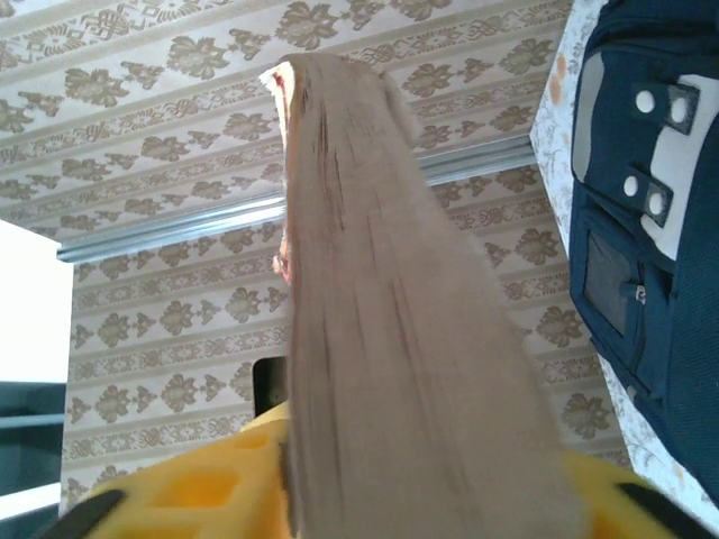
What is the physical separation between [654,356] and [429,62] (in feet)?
1.470

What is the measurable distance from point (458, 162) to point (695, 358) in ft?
1.941

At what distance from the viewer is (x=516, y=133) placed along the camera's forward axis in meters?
0.771

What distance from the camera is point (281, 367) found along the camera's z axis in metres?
0.225

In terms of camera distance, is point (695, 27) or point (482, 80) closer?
point (695, 27)

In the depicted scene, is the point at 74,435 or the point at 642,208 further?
the point at 74,435

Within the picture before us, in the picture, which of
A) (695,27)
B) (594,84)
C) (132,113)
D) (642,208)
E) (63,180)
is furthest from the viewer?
(63,180)

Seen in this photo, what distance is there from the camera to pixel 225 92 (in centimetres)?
58.1

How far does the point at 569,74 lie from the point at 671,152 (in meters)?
0.308

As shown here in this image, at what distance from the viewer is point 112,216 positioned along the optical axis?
2.745 ft

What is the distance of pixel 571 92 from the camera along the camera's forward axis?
0.526 m

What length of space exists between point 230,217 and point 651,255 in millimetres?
724

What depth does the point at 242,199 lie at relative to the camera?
2.769 feet

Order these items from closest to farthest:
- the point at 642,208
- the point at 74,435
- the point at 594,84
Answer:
the point at 642,208 → the point at 594,84 → the point at 74,435

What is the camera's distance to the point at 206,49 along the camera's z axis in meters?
0.511

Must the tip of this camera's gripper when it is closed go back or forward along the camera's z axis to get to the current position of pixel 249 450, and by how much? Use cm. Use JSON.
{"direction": "back", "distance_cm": 1.8}

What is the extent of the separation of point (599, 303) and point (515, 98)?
394 mm

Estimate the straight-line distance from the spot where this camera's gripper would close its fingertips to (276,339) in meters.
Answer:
0.721

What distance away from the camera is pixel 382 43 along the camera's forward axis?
0.540 metres

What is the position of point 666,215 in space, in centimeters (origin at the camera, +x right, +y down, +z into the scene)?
(19.3, -3.4, 27.5)

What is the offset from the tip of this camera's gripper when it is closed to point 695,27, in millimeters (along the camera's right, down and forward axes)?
(187, -172, 152)

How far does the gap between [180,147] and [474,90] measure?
45.5cm

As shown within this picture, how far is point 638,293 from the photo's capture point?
33.1 centimetres

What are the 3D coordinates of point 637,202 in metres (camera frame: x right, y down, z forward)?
(0.197, -0.048, 0.311)

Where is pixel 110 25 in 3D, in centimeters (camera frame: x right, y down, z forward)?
(-26.9, -26.0, 46.1)

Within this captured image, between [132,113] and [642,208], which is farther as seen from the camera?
[132,113]

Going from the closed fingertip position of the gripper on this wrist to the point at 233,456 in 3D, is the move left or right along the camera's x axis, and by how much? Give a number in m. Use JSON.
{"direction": "left", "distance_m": 0.023}
